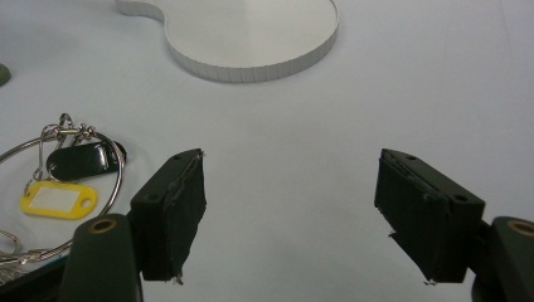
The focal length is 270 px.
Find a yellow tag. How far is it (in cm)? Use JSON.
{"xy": [56, 199], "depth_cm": 17.2}
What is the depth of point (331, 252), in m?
0.151
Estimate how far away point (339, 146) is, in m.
0.190
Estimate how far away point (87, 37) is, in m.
0.283
